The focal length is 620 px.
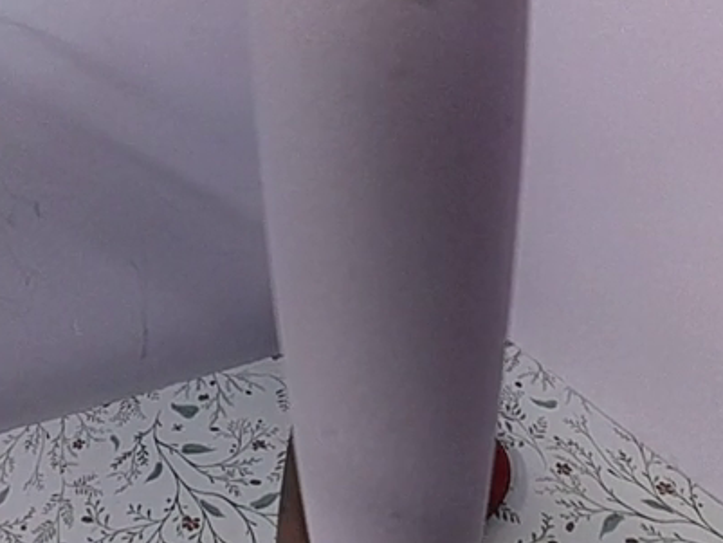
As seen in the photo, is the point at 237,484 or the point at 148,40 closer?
the point at 237,484

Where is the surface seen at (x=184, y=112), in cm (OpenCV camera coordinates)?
(-17.8, -15.8, 58.6)

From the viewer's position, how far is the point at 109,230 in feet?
1.963

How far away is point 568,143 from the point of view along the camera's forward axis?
52.3 centimetres

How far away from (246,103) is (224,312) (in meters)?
0.240

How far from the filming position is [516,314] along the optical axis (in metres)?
0.659

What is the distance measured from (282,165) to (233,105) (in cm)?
59.7

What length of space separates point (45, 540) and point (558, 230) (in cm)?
54.0

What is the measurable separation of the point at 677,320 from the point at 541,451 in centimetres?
16.8

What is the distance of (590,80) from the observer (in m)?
0.479

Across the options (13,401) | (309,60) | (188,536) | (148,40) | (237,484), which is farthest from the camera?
(13,401)

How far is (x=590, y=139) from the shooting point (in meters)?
0.499

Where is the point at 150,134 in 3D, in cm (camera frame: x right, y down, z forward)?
(-21.0, -13.6, 57.8)

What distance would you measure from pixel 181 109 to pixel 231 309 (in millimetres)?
240

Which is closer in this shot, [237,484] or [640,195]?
[640,195]

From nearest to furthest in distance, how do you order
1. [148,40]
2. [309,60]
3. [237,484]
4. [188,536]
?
[309,60] → [188,536] → [237,484] → [148,40]

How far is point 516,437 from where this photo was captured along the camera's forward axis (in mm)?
539

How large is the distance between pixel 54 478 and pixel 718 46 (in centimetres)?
65.1

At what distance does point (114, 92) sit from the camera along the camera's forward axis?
54.5 centimetres

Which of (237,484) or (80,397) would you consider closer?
(237,484)

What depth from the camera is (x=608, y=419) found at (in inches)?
21.54

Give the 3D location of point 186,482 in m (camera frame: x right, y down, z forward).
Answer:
(-0.153, 0.183, 0.500)

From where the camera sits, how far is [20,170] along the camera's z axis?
1.743 ft
